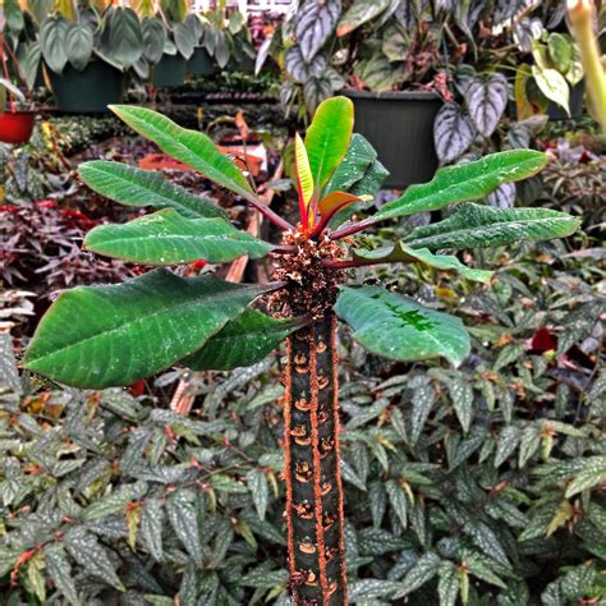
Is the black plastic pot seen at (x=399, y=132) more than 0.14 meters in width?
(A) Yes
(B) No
(A)
